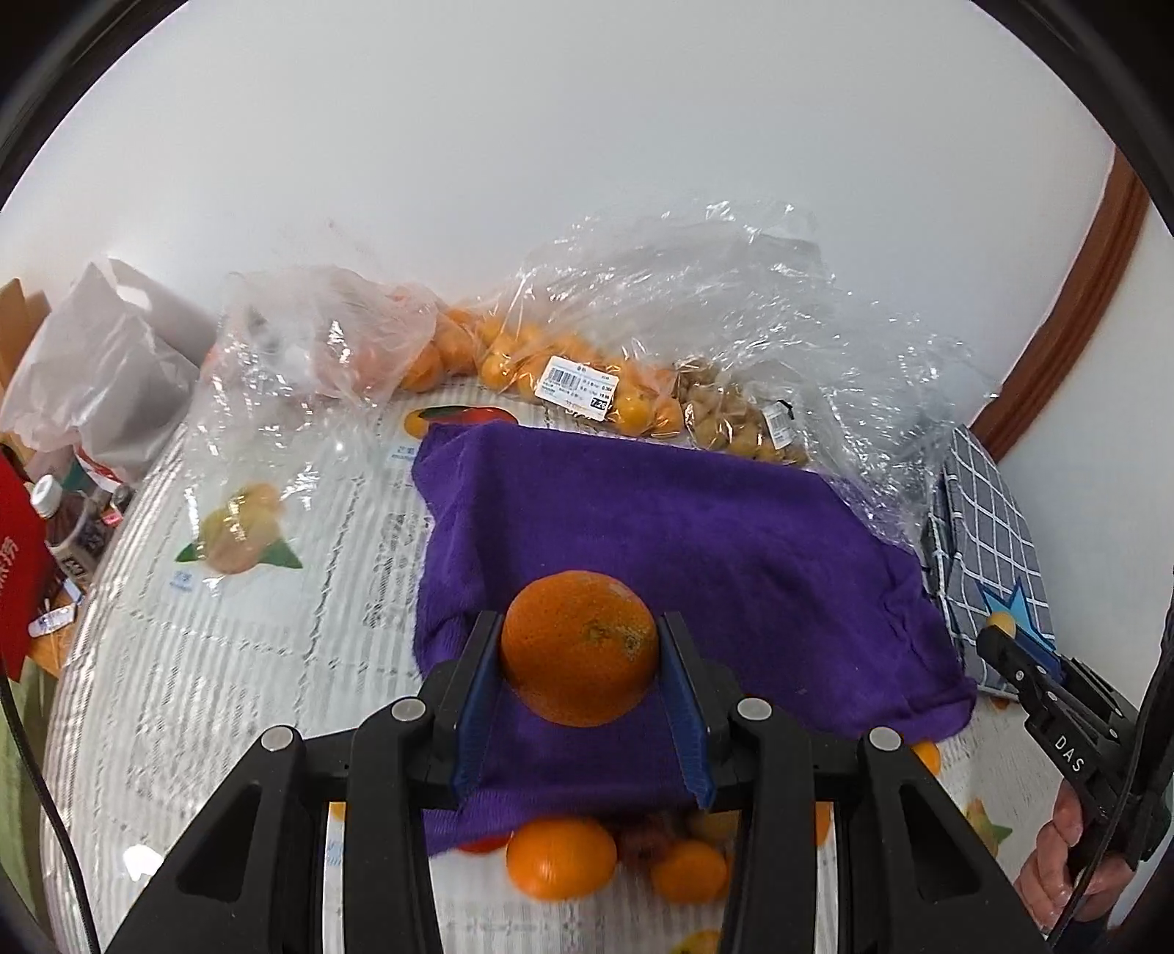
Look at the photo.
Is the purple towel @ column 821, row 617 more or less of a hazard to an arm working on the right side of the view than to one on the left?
More.

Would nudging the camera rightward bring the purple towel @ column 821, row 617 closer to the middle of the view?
Yes.

